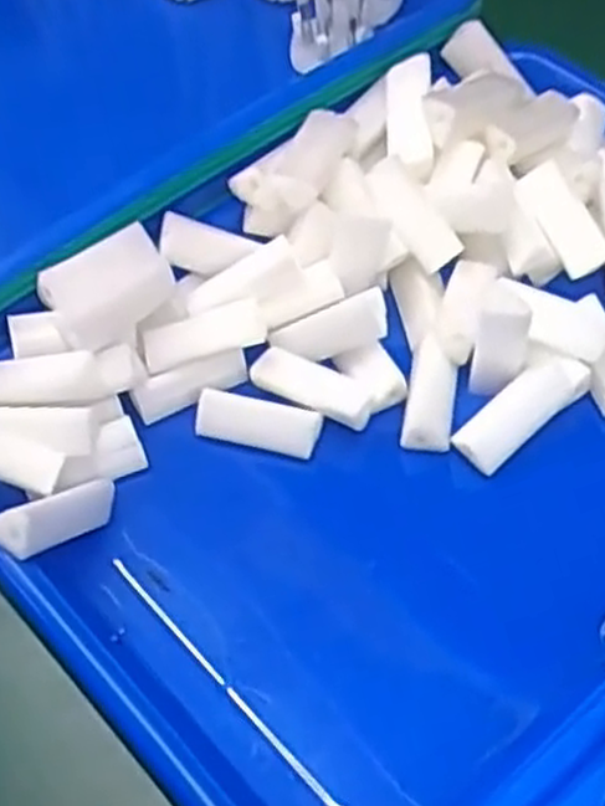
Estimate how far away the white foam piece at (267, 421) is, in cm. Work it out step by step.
Opposite edges: (196, 409), (319, 437)
Physical size ≈ 4.8 cm
Size in the image = √((319 - 196)² + (437 - 409)²) = 126 px
Focal length ≈ 970 px
Distance from the camera = focal length × physical size / size in the image = 970 × 4.8 / 126 = 37.0 cm
